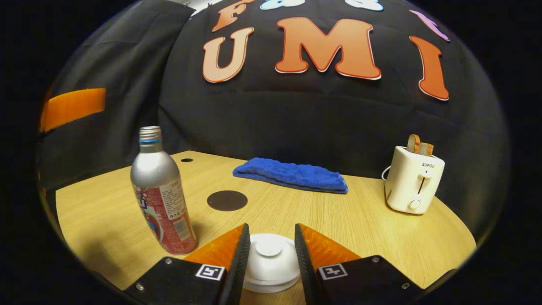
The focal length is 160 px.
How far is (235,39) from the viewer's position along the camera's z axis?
0.546m

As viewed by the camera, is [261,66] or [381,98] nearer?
[381,98]

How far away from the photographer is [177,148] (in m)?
0.829

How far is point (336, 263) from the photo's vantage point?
69 mm

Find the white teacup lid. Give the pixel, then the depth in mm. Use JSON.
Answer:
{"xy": [269, 260], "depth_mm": 111}

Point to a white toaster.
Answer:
[413,183]

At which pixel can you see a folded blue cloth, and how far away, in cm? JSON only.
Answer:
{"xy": [291, 174], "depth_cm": 47.7}

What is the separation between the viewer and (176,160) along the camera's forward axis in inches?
24.65

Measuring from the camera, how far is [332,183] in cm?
41.8

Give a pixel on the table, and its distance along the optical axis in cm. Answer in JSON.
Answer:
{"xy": [358, 223], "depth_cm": 26.0}

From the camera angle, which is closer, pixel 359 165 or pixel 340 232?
pixel 340 232

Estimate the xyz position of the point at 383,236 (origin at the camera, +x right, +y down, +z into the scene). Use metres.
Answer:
(0.214, 0.176, 0.202)

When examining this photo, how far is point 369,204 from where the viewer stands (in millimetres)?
331

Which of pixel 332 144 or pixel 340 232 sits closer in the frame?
pixel 340 232

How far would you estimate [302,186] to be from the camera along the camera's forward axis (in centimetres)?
44.1

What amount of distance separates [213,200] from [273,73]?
51.0 cm

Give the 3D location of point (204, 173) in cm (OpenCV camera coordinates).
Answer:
(-23.0, 8.0, 50.9)

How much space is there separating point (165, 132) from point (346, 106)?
0.992 m

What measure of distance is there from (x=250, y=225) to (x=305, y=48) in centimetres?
62.3

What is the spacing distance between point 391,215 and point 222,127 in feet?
2.284

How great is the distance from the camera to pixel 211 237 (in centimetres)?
21.5

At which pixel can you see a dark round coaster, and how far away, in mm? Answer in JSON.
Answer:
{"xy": [227, 200], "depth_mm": 349}
